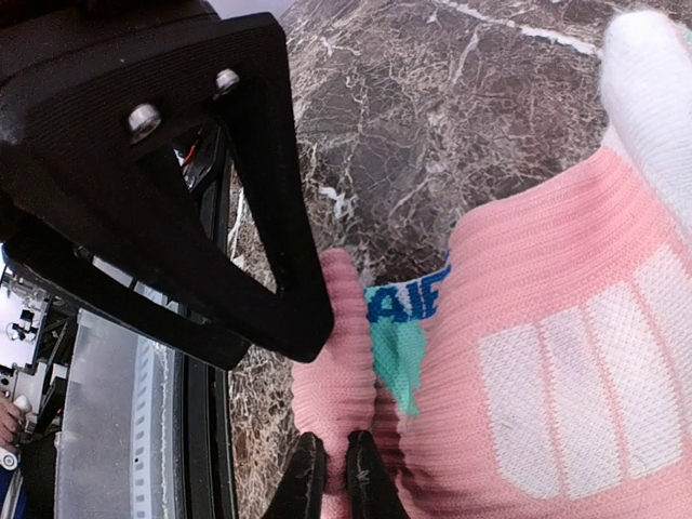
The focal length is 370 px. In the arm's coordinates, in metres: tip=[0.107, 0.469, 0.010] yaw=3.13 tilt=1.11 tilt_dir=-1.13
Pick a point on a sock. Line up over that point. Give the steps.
Sock: pixel (534, 377)
Spot straight below the gripper: (363, 447)
Gap right in the picture ~ 0.056 m
Gap up in the picture ~ 0.011 m
Picture right, in the arm's axes = (cos(yaw), sin(yaw)) = (cos(3.13), sin(3.13)) = (-1.000, 0.012)
Picture up, in the arm's axes = (-sin(yaw), cos(yaw)) = (-0.012, -1.000)
Move = gap right * picture right + gap up * picture up = 0.056 * (-1.000, 0.012) + 0.011 * (-0.012, -1.000) = (-0.056, -0.010) m
New position = tip + move = (0.107, 0.469) + (-0.056, -0.010) = (0.051, 0.459) m
Distance to move = sqrt((-0.056)**2 + (-0.010)**2) = 0.057 m
Already lined up (within 0.02 m)? 0.057 >= 0.02, so no
